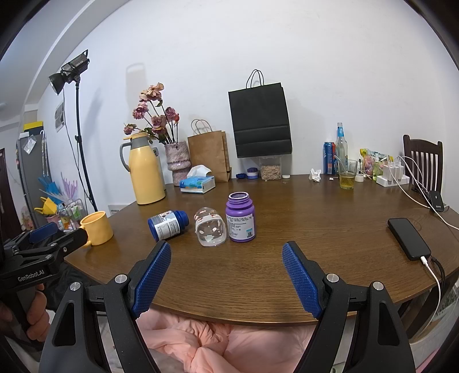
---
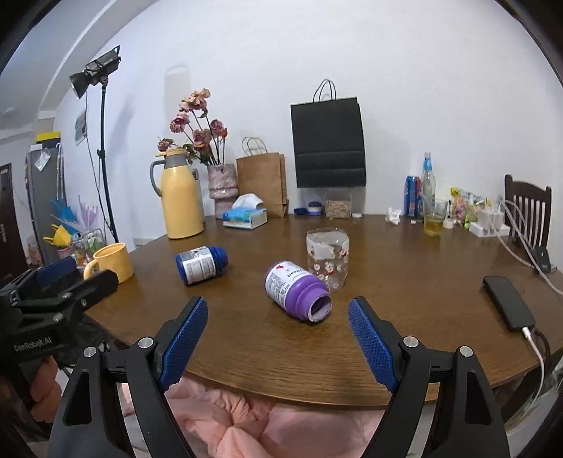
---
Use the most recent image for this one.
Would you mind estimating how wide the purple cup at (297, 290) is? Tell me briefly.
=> About 62 mm.
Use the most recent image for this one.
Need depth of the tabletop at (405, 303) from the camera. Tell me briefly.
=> About 288 mm from the camera.
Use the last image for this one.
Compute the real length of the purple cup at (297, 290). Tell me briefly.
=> I'd say 106 mm.
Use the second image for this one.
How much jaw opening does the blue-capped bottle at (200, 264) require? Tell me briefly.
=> Probably around 65 mm.
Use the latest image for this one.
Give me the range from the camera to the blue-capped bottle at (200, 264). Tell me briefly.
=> I'd say 383 mm.
